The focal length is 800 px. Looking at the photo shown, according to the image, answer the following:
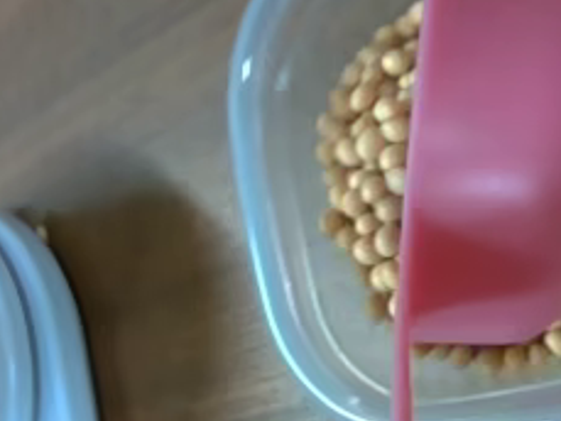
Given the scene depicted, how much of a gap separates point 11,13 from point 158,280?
0.538 ft

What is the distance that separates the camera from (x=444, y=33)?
12.2 cm

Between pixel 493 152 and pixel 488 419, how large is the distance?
5.2cm

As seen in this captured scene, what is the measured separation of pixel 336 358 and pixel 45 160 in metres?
0.245

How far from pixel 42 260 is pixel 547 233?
0.264 meters

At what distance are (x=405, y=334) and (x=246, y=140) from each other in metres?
0.083

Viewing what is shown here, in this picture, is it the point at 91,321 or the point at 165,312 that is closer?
the point at 165,312

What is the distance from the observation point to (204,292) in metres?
0.301

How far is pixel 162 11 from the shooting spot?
32.9 centimetres

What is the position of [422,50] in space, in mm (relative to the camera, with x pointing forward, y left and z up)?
(122, -22, 24)

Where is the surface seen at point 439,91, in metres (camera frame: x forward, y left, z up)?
(0.120, -0.024, 0.018)

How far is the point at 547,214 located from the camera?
11.9 centimetres

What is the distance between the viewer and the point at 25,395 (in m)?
0.320

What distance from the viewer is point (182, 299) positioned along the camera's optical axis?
0.309 meters

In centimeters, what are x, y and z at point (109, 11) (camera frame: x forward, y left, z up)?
(35.3, 6.8, 8.1)

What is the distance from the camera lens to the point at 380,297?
170mm

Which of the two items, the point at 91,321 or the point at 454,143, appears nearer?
the point at 454,143

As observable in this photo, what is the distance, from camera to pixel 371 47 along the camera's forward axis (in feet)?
0.611

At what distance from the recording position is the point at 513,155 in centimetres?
11.7

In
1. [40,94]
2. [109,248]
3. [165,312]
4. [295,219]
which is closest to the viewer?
[295,219]

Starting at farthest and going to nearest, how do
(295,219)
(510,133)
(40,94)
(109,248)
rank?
(40,94), (109,248), (295,219), (510,133)

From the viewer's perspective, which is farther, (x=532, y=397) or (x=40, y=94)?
(x=40, y=94)

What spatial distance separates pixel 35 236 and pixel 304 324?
0.213 meters
